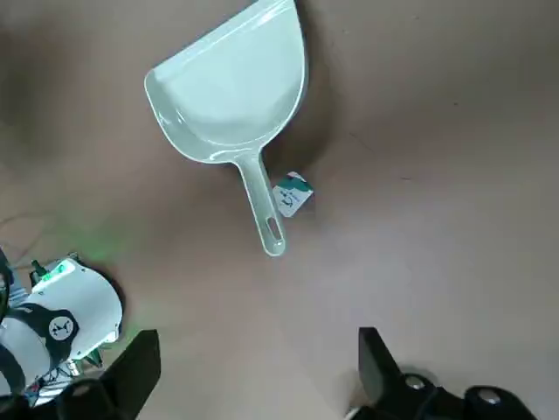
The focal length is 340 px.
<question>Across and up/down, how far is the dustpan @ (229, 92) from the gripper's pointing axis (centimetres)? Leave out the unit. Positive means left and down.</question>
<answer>[+6, -18]</answer>
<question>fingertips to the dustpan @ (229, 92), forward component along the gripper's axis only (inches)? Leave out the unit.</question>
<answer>13</answer>
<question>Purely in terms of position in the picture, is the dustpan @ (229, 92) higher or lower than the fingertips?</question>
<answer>higher</answer>
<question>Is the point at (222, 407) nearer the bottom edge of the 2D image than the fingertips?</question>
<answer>yes</answer>
